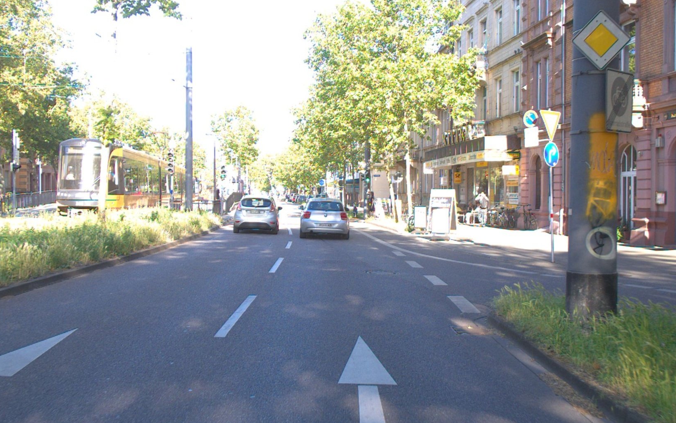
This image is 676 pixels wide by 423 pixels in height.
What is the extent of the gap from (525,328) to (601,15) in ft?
10.4

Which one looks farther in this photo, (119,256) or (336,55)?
(336,55)

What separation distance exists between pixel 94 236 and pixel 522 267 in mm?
9559

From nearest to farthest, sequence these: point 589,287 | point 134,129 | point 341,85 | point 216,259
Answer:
point 589,287
point 216,259
point 341,85
point 134,129

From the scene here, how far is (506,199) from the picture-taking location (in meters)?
34.5

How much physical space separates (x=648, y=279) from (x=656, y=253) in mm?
5931

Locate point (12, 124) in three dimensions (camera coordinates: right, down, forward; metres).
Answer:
(-27.43, -7.00, 55.81)

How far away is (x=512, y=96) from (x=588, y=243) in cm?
1282

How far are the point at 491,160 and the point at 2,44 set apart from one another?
41.8 metres

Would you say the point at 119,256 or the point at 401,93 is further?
the point at 401,93

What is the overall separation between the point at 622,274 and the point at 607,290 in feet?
12.7

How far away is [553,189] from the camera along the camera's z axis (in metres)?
29.6

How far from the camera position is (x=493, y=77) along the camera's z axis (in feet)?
119

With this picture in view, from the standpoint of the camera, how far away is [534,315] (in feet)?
24.8

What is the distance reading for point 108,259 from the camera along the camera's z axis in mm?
13180

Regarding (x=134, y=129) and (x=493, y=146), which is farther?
(x=134, y=129)

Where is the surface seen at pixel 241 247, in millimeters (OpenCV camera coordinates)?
(-2781, 988, 19046)

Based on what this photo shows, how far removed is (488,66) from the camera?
36.9 meters

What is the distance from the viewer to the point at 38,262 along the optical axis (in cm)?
1067

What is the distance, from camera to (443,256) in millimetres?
18224

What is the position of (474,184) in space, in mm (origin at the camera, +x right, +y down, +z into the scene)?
(8097, -1530, 39341)

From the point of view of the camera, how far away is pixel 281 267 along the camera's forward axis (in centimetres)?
1407

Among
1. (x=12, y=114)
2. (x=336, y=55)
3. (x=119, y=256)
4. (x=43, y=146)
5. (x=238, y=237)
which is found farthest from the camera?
(x=43, y=146)
